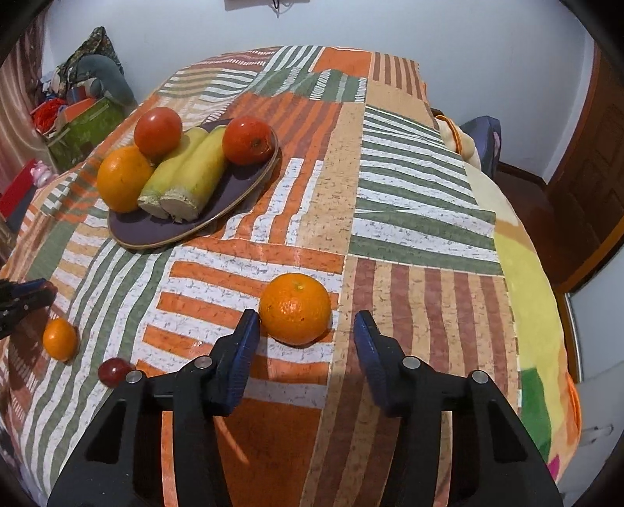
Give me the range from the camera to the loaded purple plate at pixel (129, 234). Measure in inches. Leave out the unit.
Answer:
6.9
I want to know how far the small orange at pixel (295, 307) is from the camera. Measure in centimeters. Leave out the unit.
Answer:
11.1
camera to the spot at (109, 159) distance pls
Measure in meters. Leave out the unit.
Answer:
0.158
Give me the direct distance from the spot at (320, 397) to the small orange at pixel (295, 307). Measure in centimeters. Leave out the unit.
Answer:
4.5
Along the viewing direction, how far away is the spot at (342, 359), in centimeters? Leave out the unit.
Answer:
11.2
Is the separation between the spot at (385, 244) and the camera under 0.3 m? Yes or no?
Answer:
Yes
